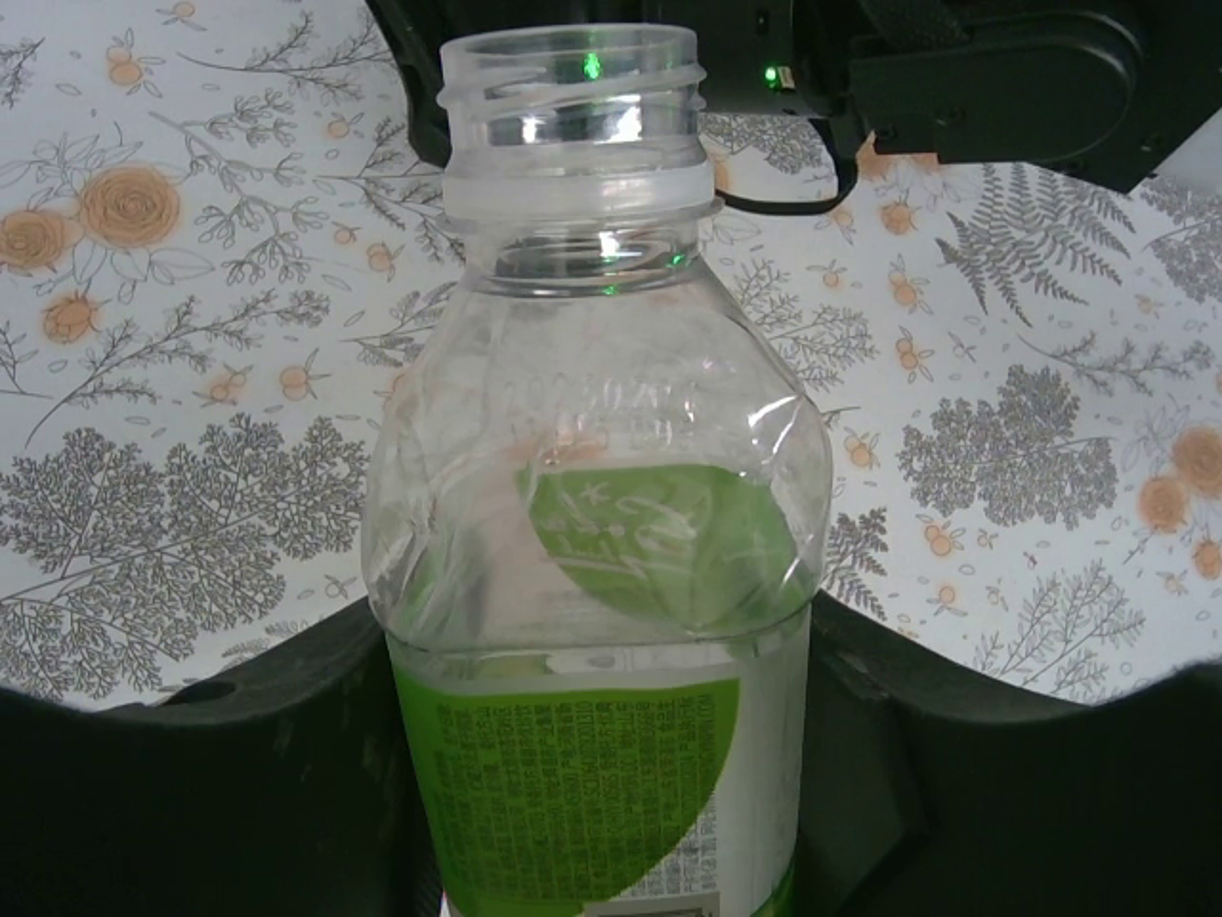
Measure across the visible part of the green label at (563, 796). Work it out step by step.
True span ≈ 3.4 cm
Edges: (423, 791), (708, 802)
Span in pixels = √((708 - 423)² + (802 - 791)²) = 285 px
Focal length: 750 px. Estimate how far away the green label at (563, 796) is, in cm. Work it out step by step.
Depth = focal length × true span / span in pixels = 750 × 3.4 / 285 = 8.9 cm
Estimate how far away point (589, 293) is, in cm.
8.4
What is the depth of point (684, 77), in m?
0.082
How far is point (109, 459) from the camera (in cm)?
30.3
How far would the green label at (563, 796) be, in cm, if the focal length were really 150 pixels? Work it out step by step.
Depth = focal length × true span / span in pixels = 150 × 3.4 / 285 = 1.8 cm
